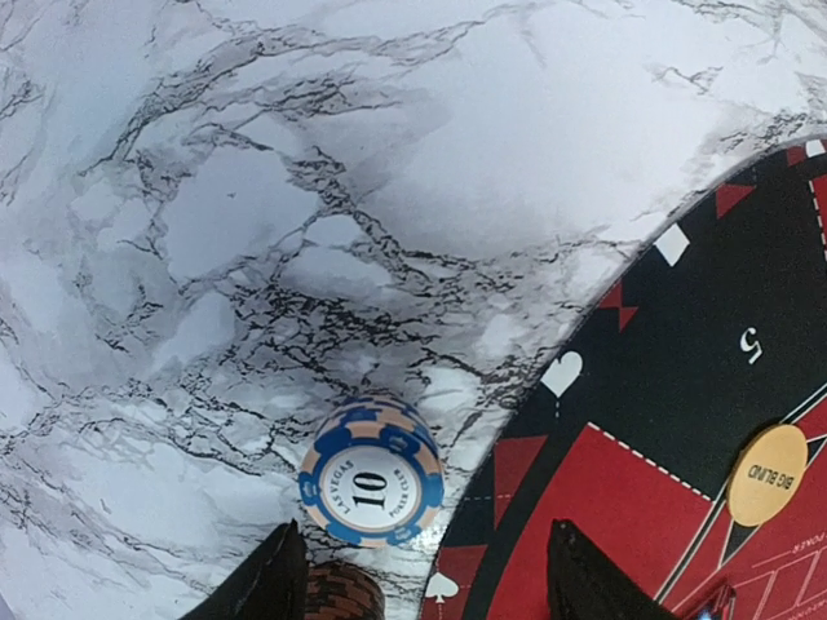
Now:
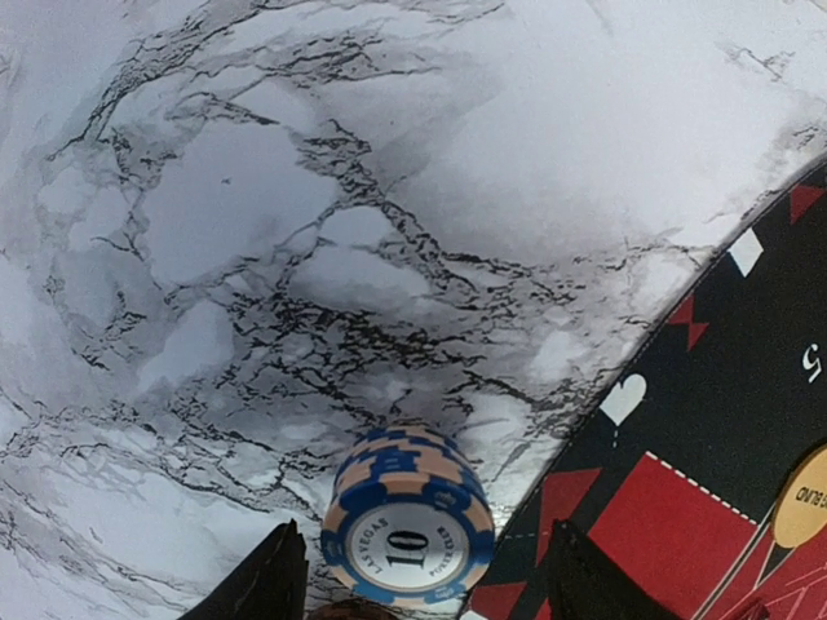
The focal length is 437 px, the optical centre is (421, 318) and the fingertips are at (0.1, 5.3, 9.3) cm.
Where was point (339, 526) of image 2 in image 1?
[313, 468]
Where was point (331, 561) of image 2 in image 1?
[308, 501]
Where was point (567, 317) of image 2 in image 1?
[508, 302]
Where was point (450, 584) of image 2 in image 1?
[407, 525]
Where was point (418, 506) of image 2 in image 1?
[377, 449]
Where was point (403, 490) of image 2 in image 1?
[365, 434]
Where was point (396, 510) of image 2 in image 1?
[359, 453]
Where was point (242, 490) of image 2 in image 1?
[238, 455]
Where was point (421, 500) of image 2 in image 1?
[379, 443]
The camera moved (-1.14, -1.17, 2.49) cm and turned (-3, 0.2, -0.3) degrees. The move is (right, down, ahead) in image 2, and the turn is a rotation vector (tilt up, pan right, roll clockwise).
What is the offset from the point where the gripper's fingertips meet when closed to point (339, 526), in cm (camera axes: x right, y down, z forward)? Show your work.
In image 1: (313, 468)
Lens distortion: too large to triangulate
Depth by eye ≈ 8.8 cm
Right of the camera ≈ -1.8 cm
Down from the camera ≈ 4.6 cm
From the fingertips = (right, down, depth) - fingertips = (-1.8, 4.6, 8.8) - (0.1, 5.3, 9.3) = (-1.9, -0.7, -0.5) cm
Between the fingers? yes
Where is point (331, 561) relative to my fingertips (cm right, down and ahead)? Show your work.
In image 1: (308, 501)
Lens distortion: too large to triangulate
Depth by eye ≈ 9.1 cm
Right of the camera ≈ -2.1 cm
Down from the camera ≈ 5.7 cm
From the fingertips = (right, down, depth) - fingertips = (-2.1, 5.7, 9.1) - (0.1, 5.3, 9.3) = (-2.2, 0.4, -0.2) cm
Between the fingers? maybe
